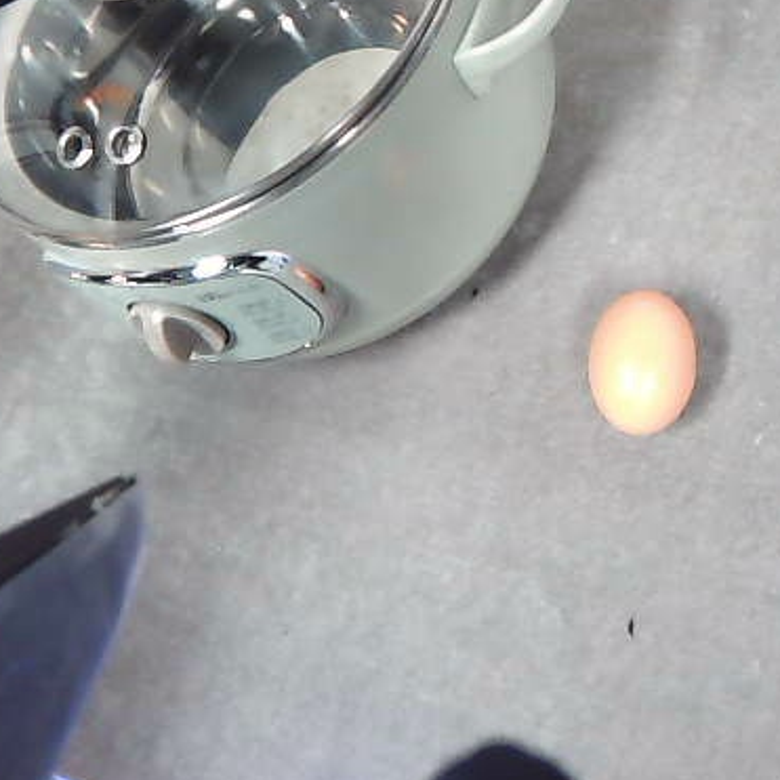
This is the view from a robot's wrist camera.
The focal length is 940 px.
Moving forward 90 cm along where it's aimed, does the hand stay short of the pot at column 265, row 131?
No.
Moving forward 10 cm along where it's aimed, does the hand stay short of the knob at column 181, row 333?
Yes.
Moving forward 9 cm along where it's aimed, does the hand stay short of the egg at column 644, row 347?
Yes.
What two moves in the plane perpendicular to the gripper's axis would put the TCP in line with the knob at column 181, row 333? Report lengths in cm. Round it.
left: 12, then down: 7
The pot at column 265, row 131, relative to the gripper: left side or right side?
left
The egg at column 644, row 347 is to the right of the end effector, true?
Yes.
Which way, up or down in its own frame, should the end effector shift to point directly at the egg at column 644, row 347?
down
